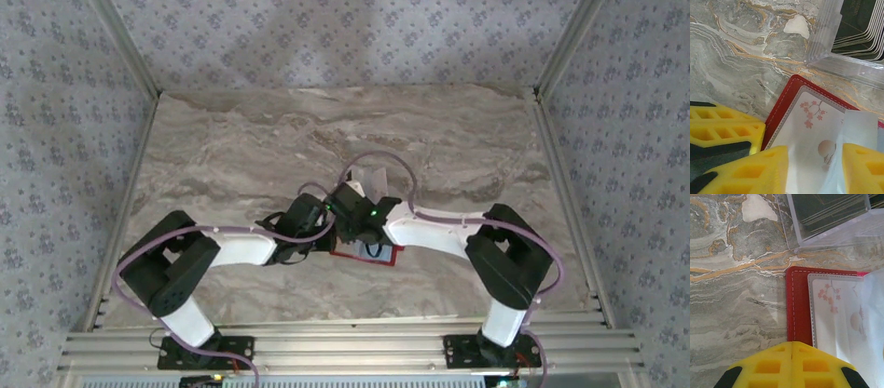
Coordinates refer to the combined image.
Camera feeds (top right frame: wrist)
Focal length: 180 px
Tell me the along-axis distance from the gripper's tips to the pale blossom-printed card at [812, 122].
4.1 cm in the pointing direction.
